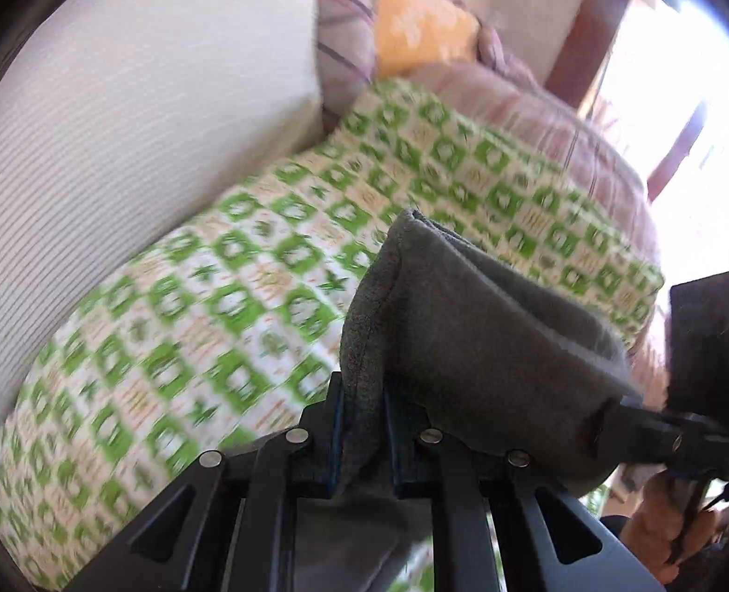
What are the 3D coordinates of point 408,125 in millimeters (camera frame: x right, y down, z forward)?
(60, -234, 341)

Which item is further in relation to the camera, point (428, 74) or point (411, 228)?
point (428, 74)

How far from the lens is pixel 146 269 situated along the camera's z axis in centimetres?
20.3

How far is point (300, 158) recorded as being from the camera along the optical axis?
0.33 m

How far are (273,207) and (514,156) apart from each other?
0.30 metres

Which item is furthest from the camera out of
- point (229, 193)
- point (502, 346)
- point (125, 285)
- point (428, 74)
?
point (428, 74)

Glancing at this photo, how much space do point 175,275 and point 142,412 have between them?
11.9cm

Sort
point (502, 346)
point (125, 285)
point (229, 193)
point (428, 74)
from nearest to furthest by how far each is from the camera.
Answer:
point (502, 346), point (125, 285), point (229, 193), point (428, 74)

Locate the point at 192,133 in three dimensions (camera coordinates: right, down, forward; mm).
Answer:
(-203, -194, 254)

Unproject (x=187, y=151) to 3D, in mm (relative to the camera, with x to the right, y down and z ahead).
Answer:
(-210, -174, 263)

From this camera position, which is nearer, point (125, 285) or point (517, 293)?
point (517, 293)

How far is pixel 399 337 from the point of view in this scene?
0.326 feet

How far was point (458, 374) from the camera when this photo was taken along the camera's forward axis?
9.0 centimetres

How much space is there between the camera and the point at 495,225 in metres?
0.32

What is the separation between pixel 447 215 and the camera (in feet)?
1.05

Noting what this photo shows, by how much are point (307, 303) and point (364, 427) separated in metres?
0.15

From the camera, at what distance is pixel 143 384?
16.5 centimetres

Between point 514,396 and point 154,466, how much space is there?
23.1 centimetres

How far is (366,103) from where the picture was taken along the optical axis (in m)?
0.36

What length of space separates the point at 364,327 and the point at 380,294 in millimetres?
12

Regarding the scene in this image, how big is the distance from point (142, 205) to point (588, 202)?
550 mm

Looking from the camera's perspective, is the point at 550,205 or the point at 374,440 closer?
the point at 374,440

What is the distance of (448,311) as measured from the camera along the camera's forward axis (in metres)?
0.09
